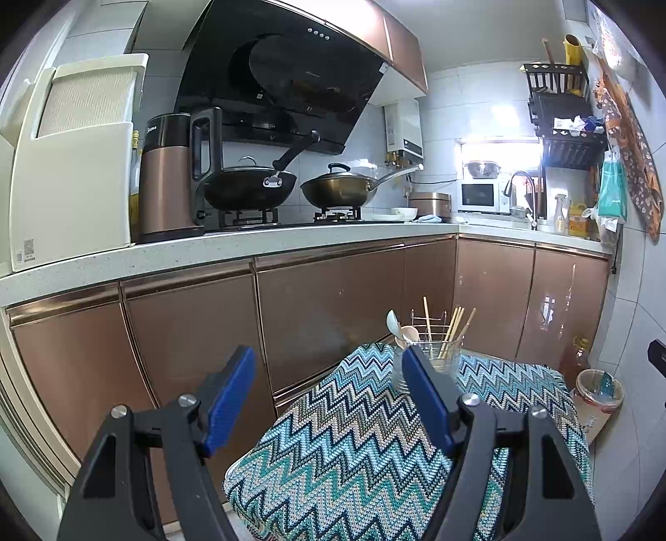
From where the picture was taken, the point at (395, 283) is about 849 mm away.
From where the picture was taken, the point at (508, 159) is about 1347 mm away.
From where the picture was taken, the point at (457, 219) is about 1694 mm away.
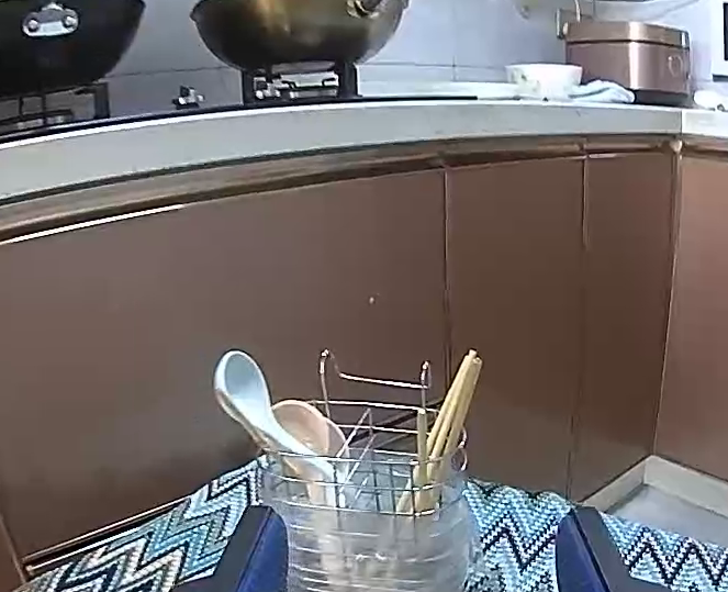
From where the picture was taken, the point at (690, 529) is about 1173 mm away.
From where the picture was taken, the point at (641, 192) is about 1088 mm away.
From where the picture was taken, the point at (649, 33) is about 1425 mm away.
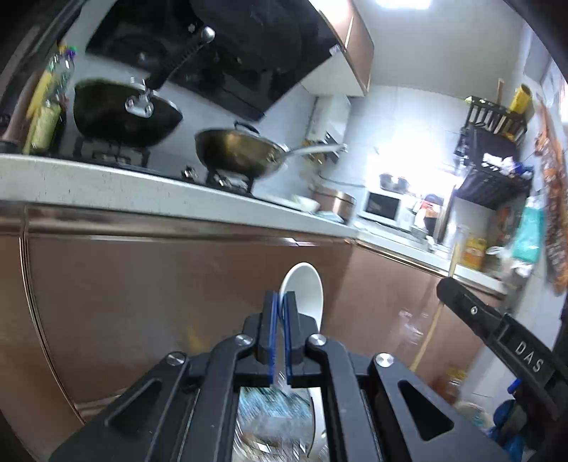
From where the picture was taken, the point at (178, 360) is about 65 mm away.
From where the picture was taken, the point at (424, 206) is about 1281 mm away.
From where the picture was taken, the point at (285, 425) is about 277 mm away.
